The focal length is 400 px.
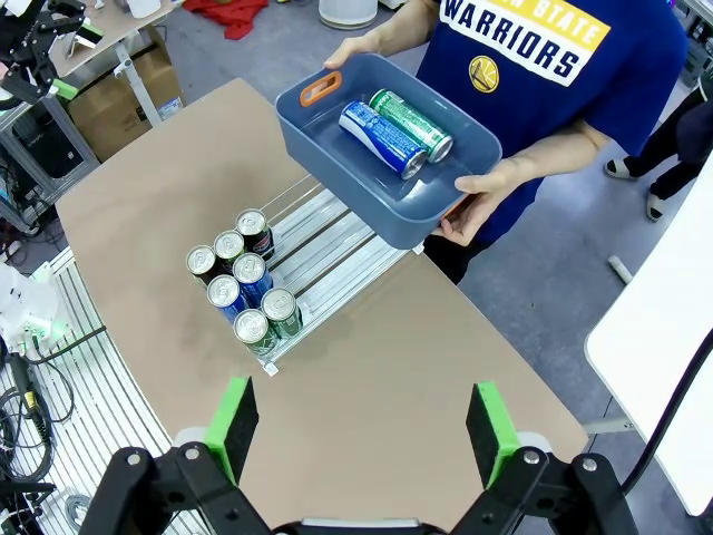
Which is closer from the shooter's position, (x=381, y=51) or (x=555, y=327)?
(x=381, y=51)

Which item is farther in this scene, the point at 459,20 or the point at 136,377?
the point at 136,377

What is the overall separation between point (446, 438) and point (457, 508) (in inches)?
5.20

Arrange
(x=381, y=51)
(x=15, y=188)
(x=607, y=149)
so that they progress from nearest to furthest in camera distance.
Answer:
(x=381, y=51), (x=15, y=188), (x=607, y=149)

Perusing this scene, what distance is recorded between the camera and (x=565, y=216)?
1876mm

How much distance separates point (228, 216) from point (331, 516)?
0.607 metres

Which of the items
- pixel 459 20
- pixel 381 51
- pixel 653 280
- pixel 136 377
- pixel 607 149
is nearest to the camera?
pixel 459 20

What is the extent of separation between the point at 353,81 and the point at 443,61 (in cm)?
16.8

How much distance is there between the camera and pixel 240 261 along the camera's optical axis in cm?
61.8

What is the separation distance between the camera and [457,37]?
1.846 feet

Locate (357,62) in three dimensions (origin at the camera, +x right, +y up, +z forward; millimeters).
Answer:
(3, 337, 574)

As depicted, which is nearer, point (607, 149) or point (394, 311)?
point (394, 311)

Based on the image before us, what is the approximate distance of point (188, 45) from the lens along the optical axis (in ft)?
7.386

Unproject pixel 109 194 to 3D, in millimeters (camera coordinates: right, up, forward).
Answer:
(-577, 197, 818)

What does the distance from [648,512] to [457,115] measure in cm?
200.9

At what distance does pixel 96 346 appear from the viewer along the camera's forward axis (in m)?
0.814

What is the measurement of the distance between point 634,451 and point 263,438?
1.764 metres

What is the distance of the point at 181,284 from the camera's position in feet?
2.451

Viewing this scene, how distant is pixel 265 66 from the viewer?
2144 millimetres

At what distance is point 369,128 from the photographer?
1.785ft

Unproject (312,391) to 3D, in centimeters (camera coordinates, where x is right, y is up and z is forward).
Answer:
(-7.4, -19.6, 68.3)

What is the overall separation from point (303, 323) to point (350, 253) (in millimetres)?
164

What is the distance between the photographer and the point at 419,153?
1.745ft
